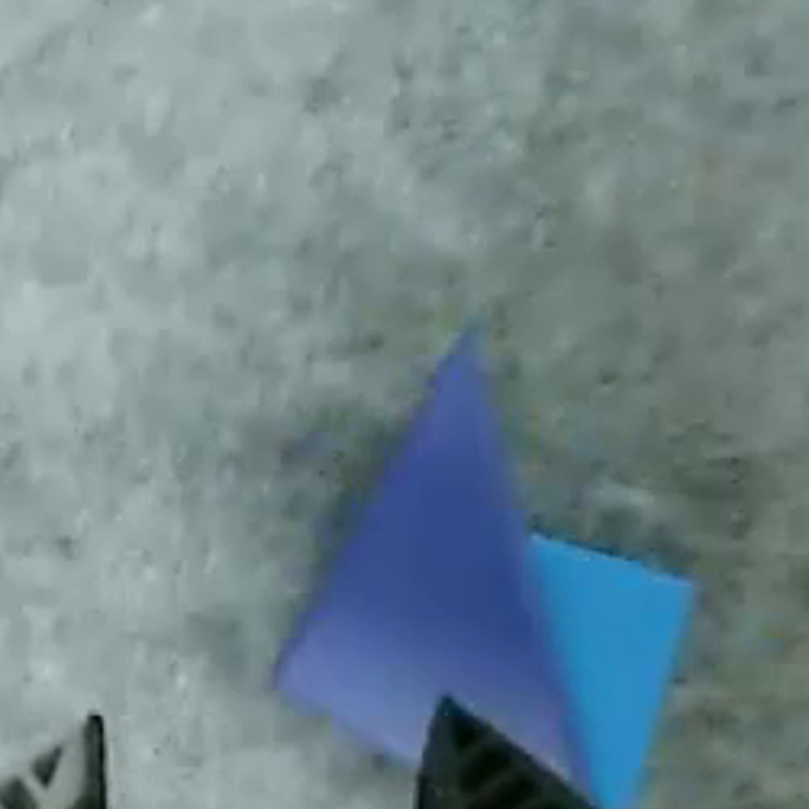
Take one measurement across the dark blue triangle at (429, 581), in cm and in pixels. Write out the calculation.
Actual span ≈ 2.7 cm
Edges: (307, 611), (526, 558)
Apparent span = √((526 - 307)² + (611 - 558)²) = 225 px
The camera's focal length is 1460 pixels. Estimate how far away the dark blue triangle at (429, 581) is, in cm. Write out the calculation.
Depth = focal length × actual span / apparent span = 1460 × 2.7 / 225 = 17.5 cm
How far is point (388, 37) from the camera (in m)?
0.19
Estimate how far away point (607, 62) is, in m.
0.19
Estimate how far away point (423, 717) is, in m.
0.17
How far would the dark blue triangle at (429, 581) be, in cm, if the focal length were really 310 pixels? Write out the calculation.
Depth = focal length × actual span / apparent span = 310 × 2.7 / 225 = 3.7 cm
